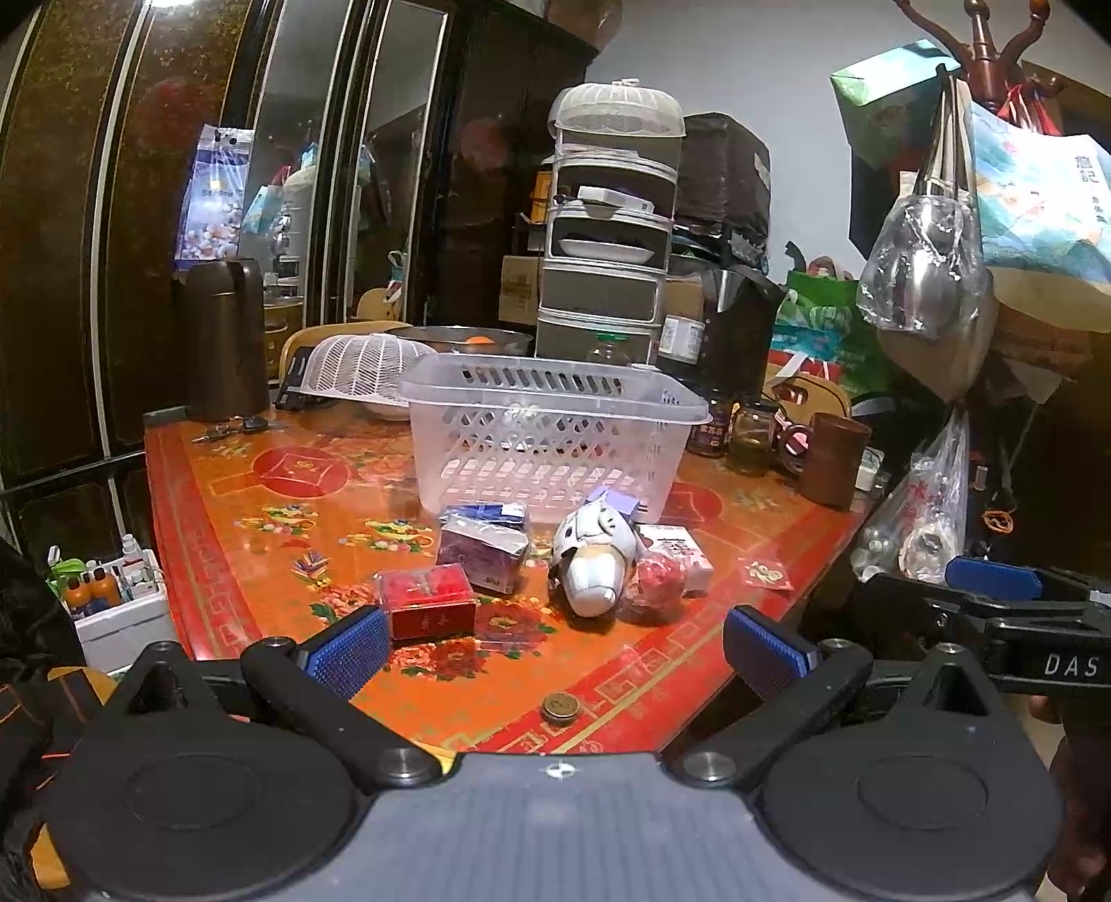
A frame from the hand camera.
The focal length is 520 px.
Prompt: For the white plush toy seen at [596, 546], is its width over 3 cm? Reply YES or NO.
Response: YES

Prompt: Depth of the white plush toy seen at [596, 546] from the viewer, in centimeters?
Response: 35 cm

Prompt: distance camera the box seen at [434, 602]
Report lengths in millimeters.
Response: 313 mm

